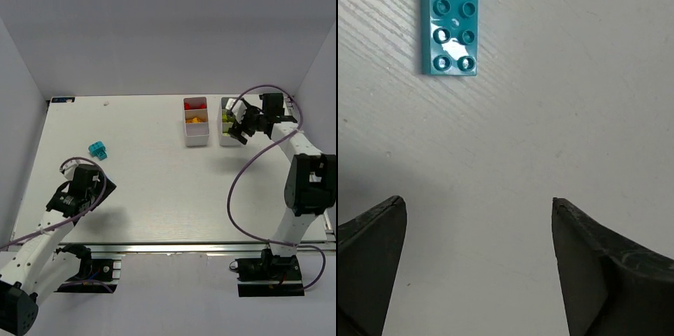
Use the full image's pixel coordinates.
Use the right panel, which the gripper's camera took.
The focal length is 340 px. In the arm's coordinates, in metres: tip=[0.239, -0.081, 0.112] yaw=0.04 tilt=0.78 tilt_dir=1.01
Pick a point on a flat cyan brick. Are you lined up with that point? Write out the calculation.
Flat cyan brick: pixel (451, 19)
Going straight down, the gripper lands at: (412, 157)
Gap right in the image ≈ 0.023 m
Gap up in the image ≈ 0.088 m
Image right, in the arm's axes = (cos(yaw), sin(yaw)) = (cos(0.04), sin(0.04)) = (0.999, 0.040)
Image up, in the arm's axes = (-sin(yaw), cos(yaw)) = (-0.040, 0.999)
Move = gap right × image right + gap up × image up = 0.023 × (0.999, 0.040) + 0.088 × (-0.040, 0.999) = (0.019, 0.089) m
Target = tip + move = (0.239, -0.081) + (0.019, 0.089) = (0.258, 0.008) m
Distance to move = √(0.019² + 0.089²) = 0.091 m
Lined up (within 0.02 m)? 0.091 ≥ 0.02, so no
